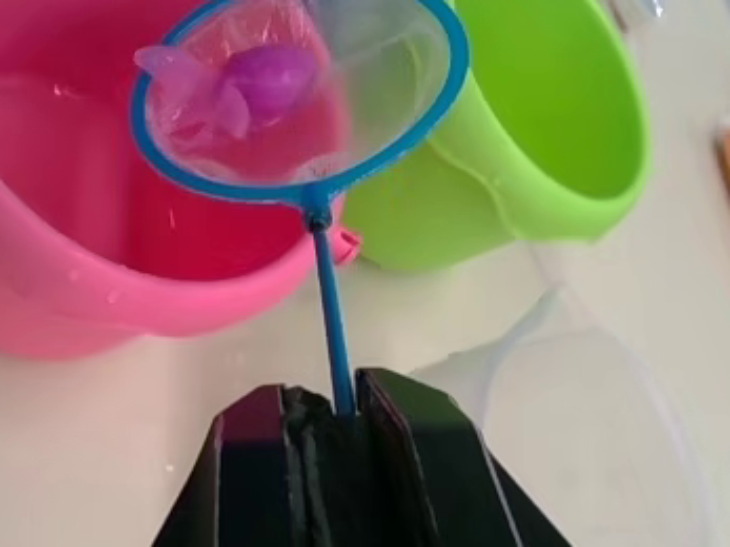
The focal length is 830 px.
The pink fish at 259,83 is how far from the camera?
186 millimetres
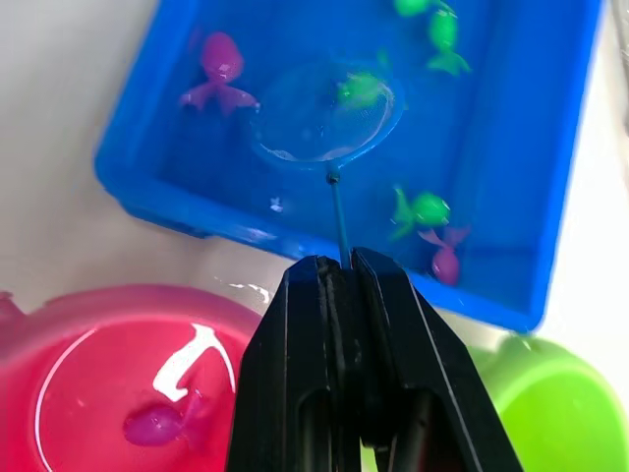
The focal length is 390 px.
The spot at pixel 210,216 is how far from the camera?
134 millimetres
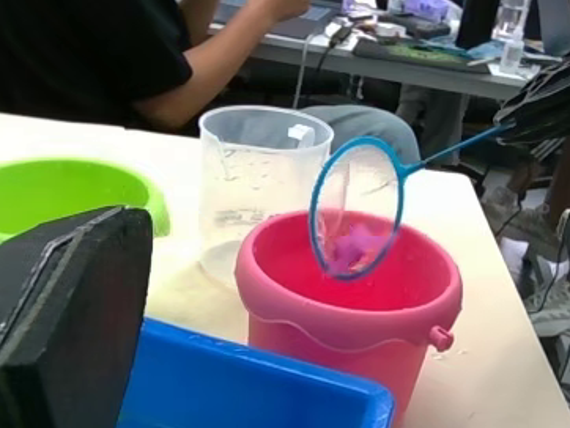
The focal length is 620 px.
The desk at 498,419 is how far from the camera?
331 millimetres
